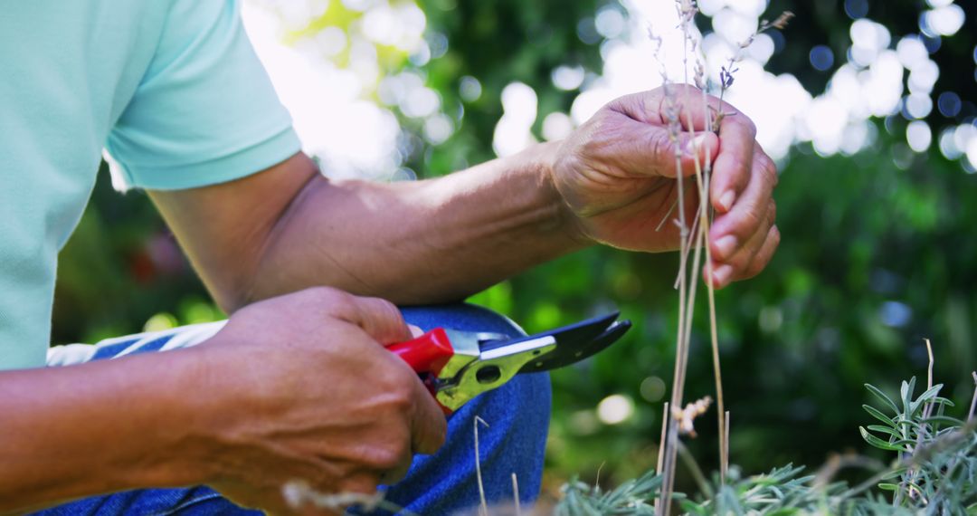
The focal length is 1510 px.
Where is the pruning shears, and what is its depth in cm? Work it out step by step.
Location: (500, 355)
Endpoints: (414, 370), (630, 328)
Size in the image = √((630 - 414)² + (370 - 328)²) = 220 px
Actual size ≈ 11.6 cm
Distance = focal length · actual size / size in the image = 1510 · 11.6 / 220 = 79.6 cm
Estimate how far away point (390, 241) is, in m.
0.96
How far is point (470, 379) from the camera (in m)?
0.80
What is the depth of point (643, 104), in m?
0.78
